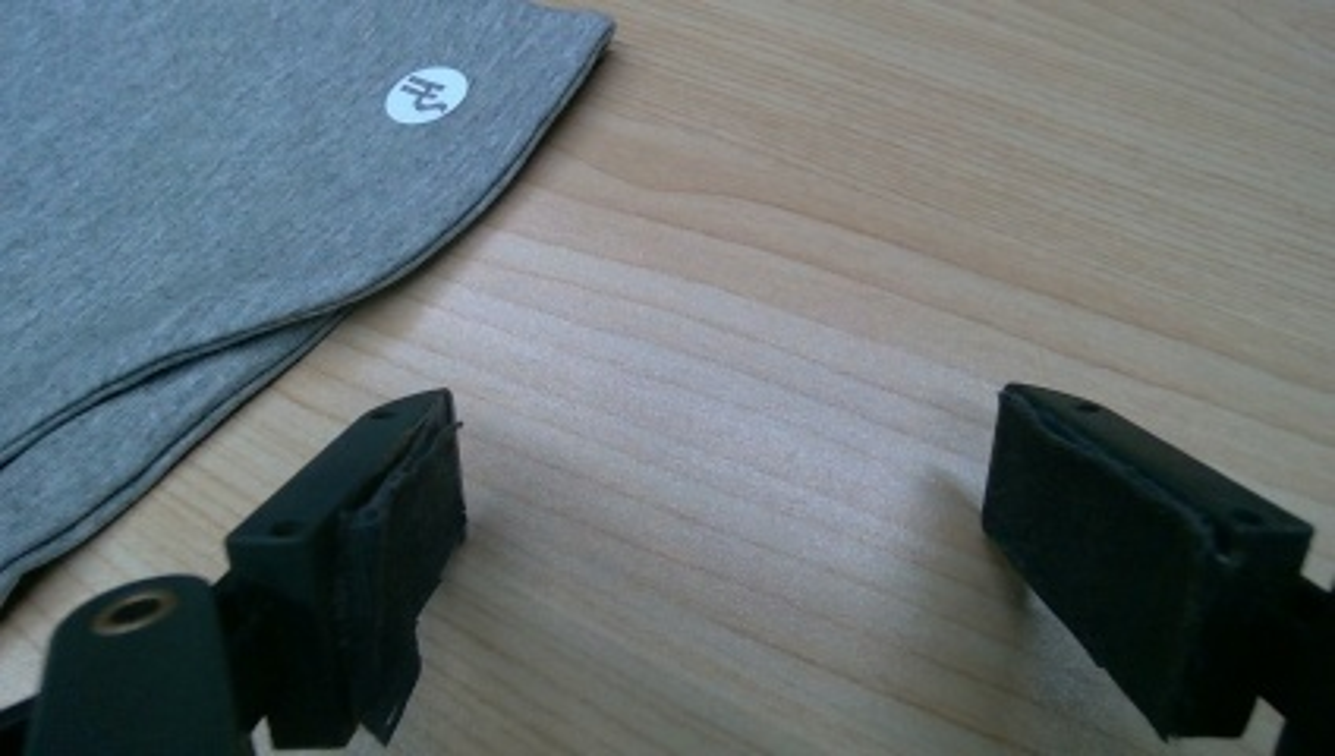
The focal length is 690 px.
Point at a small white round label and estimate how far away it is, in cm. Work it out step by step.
Position in the image: (426, 92)
Edge pixels: (388, 114), (464, 76)
Apparent size = √((464 − 388)² + (114 − 76)²) = 85 px
Real size ≈ 1.8 cm
Depth = focal length × real size / apparent size = 690 × 1.8 / 85 = 14.6 cm
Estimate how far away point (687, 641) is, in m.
0.100
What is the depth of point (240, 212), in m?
0.134
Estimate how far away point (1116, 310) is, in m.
0.120
